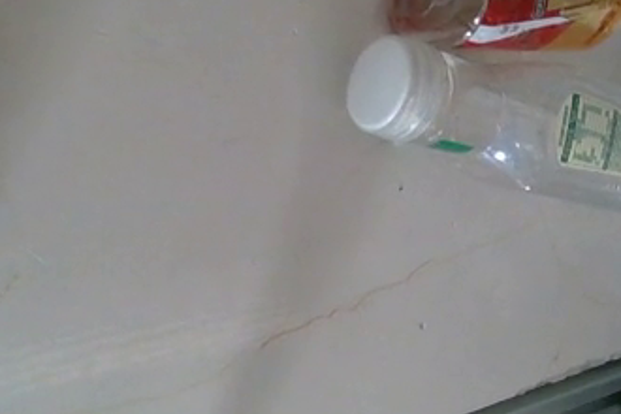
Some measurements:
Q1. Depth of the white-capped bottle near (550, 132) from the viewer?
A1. Somewhere near 11.9in.

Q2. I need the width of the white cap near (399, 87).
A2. I'd estimate 1.5in.

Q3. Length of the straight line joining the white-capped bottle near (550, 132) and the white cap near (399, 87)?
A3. It comes to 2.8in.

